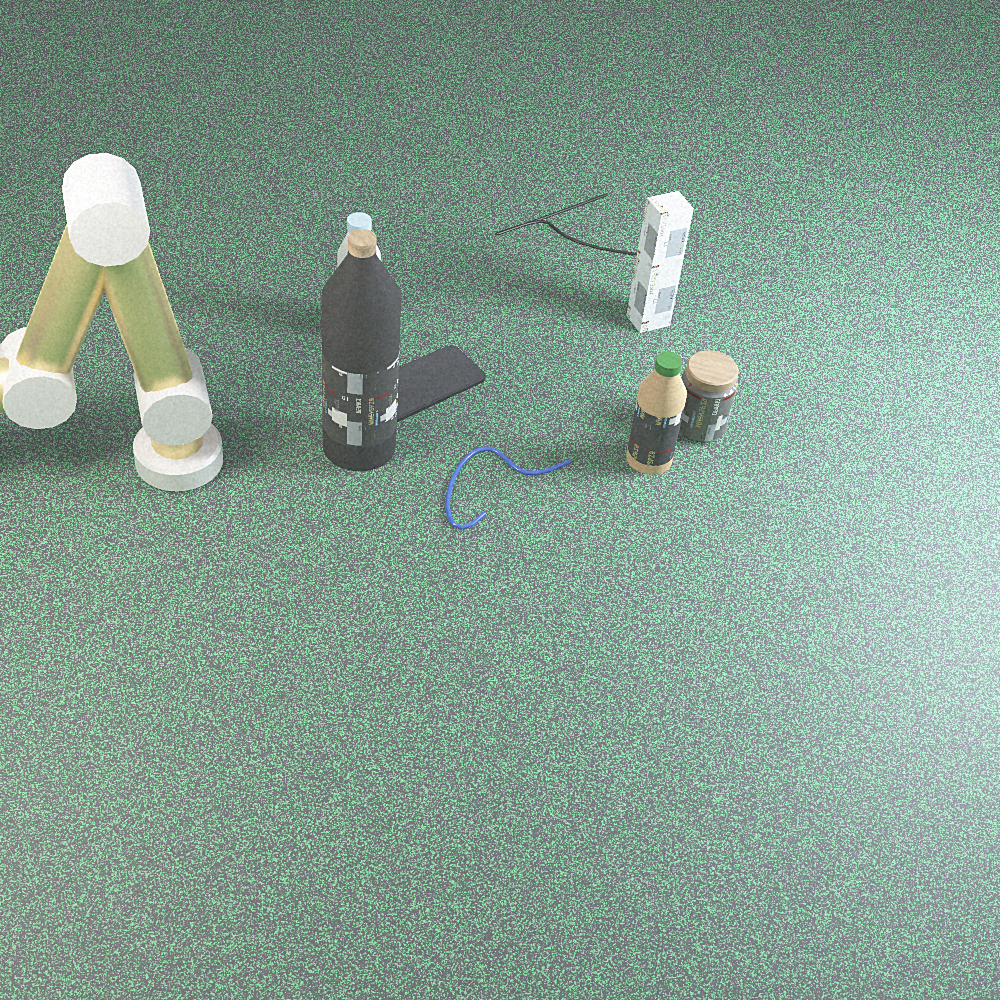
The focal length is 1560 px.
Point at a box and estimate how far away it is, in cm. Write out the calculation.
Pixel: (659, 261)
Opposite edges: (636, 258), (681, 265)
Size in pixels = √((681 - 636)² + (265 - 258)²) = 46 px
True size ≈ 5.9 cm
Distance from the camera = focal length × true size / size in pixels = 1560 × 5.9 / 46 = 200.1 cm
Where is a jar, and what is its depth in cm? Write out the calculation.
Pixel: (708, 395)
Opposite edges: (705, 440), (711, 351)
Size in pixels = √((711 - 705)² + (440 - 351)²) = 89 px
True size ≈ 10.9 cm
Distance from the camera = focal length × true size / size in pixels = 1560 × 10.9 / 89 = 191.1 cm
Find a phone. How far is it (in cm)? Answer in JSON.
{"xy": [435, 380], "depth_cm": 196.6}
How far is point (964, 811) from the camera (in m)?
1.590
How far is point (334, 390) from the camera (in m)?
1.776
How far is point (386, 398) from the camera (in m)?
1.791
